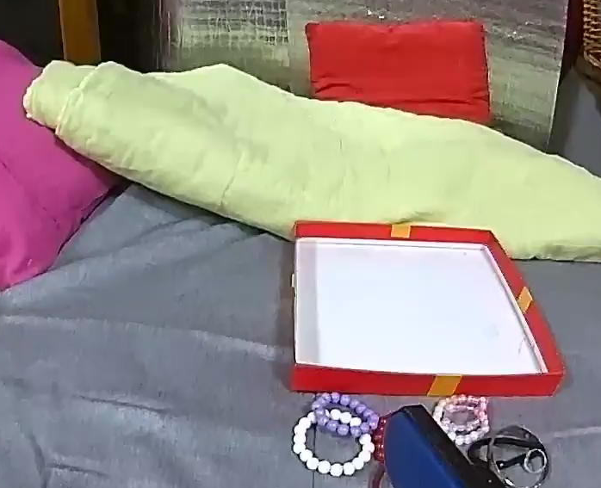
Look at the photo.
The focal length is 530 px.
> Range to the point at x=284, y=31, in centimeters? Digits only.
116.5
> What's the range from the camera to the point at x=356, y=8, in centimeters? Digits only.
112.6
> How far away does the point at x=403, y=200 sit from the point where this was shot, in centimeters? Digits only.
69.1
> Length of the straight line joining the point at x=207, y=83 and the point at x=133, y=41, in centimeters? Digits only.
42.0
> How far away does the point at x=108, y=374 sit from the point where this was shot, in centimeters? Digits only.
43.8
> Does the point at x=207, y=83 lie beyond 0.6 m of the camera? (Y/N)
Y
